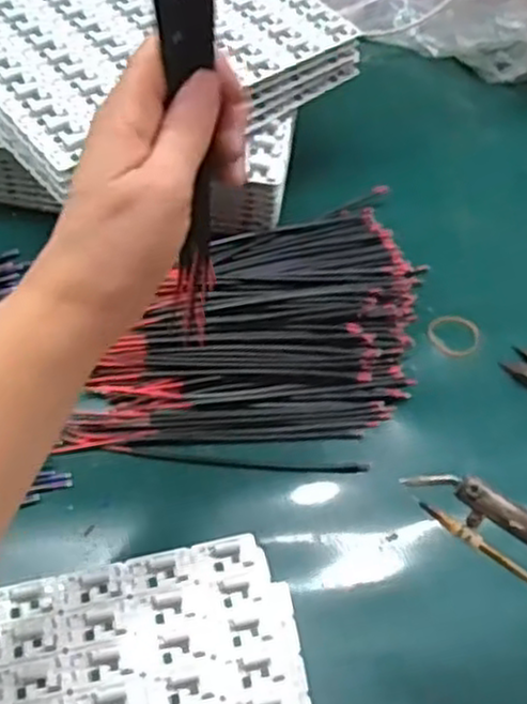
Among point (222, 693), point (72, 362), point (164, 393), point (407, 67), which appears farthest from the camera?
point (407, 67)

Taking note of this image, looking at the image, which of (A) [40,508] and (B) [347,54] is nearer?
(A) [40,508]

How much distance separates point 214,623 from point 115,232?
0.673 ft

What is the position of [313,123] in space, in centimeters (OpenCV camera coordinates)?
(4.3, -19.4, 68.2)

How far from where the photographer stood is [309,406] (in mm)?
496

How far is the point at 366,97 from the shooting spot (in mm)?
689

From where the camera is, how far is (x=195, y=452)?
1.558 feet

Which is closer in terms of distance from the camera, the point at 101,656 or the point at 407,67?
the point at 101,656

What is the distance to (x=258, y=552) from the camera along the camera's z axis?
0.42 metres

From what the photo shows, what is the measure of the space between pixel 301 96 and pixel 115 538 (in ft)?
1.09

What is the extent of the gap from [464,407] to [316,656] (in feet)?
0.60

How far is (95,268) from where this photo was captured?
11.70 inches

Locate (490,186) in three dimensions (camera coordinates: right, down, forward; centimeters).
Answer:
(18.3, -13.3, 64.9)

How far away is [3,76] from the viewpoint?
20.19 inches

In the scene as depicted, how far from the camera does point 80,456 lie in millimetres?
471

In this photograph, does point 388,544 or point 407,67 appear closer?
point 388,544

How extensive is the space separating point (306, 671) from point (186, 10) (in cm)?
31.4

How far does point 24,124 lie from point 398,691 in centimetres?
39.2

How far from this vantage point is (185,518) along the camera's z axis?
1.479 feet

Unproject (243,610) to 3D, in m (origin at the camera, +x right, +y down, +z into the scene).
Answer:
(-0.010, 0.130, 0.395)

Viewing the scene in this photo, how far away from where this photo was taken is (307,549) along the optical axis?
443 millimetres

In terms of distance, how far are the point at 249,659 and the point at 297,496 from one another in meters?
0.11

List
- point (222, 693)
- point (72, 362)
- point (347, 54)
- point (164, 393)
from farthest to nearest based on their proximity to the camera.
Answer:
point (347, 54) > point (164, 393) > point (222, 693) > point (72, 362)
